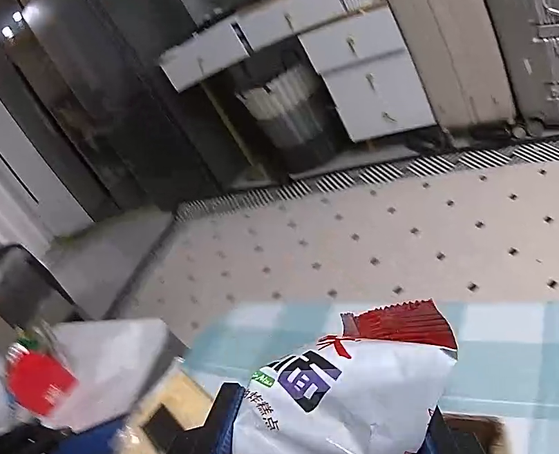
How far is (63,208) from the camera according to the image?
126.20 inches

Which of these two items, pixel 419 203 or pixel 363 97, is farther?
pixel 363 97

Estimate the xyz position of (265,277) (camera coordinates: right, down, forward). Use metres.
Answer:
(-0.050, 0.181, 1.535)

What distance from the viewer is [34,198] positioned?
3.231 meters

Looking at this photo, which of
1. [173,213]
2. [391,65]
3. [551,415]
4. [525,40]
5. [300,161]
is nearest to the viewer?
[551,415]

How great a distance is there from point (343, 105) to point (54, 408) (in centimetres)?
148.3

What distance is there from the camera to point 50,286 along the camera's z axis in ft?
6.285

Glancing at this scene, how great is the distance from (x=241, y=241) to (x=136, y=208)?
1390 mm

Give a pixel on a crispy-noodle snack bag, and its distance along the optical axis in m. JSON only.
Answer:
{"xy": [338, 435], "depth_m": 0.091}

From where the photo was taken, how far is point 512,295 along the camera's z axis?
0.943 metres

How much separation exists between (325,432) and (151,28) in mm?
2297

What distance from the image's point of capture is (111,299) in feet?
6.918

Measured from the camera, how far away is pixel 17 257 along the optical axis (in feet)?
5.707

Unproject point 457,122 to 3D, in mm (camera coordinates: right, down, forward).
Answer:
(674, -424, 1512)

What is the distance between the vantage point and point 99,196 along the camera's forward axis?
2984 mm

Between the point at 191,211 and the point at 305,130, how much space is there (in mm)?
812

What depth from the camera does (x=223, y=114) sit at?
6.698 ft

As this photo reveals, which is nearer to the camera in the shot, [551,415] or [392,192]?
[551,415]
